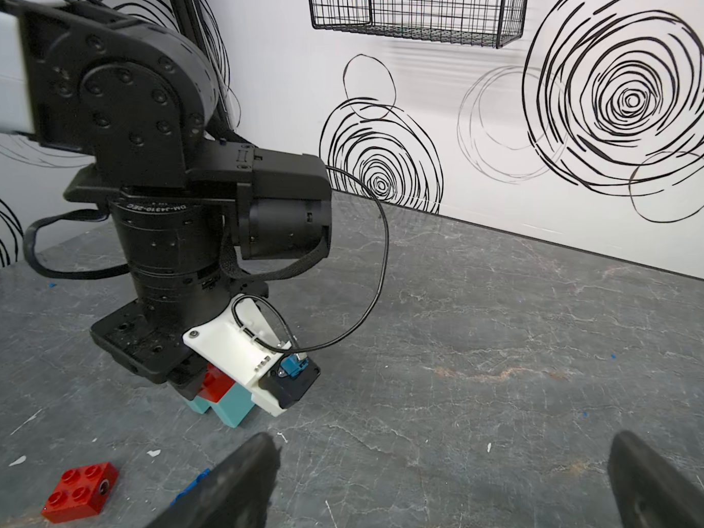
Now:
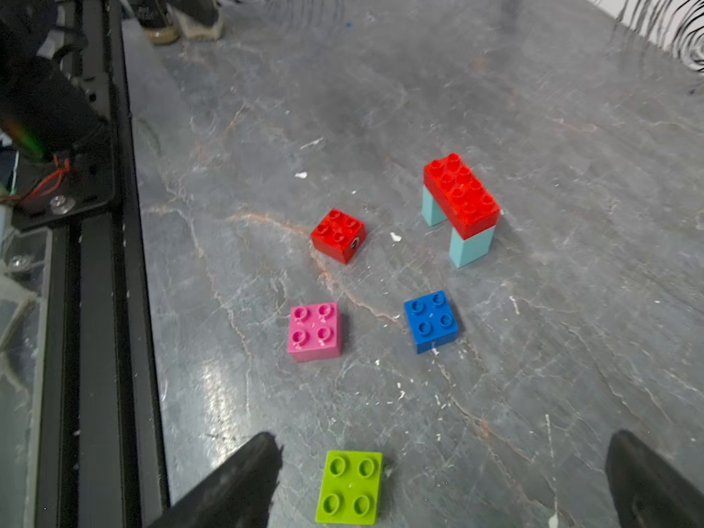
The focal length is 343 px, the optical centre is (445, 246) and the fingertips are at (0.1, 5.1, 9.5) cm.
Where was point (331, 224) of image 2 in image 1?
[65, 487]
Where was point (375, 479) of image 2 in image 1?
out of view
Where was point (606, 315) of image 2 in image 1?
[354, 398]
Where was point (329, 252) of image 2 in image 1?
[73, 515]
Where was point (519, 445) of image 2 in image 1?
out of view
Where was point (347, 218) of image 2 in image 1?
[87, 469]
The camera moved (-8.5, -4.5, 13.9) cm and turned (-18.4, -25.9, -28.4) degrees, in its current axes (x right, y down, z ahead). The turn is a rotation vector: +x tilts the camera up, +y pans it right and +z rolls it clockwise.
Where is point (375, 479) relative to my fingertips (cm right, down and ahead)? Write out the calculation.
In image 1: out of view, so can't triangulate
Depth ~ 19.2 cm
Right of the camera ~ -3.9 cm
Down from the camera ~ 12.2 cm
From the fingertips = (right, down, depth) - fingertips = (-3.9, 12.2, 19.2) - (0.1, 5.1, 9.5) = (-4.0, 7.1, 9.7) cm
Between the fingers? no
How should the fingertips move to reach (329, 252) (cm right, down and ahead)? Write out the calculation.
In image 1: (73, 515)
Lens distortion: small, but non-square pixels can throw off triangulation
Depth ~ 28.3 cm
Right of the camera = (x - centre x) * depth / focal length = (329 - 445) * 28.3 / 343 = -9.6 cm
Down from the camera = (y - centre y) * depth / focal length = (252 - 246) * 28.3 / 343 = 0.5 cm
From the fingertips = (right, down, depth) - fingertips = (-9.6, 0.5, 28.3) - (0.1, 5.1, 9.5) = (-9.7, -4.6, 18.8) cm
Between the fingers? no
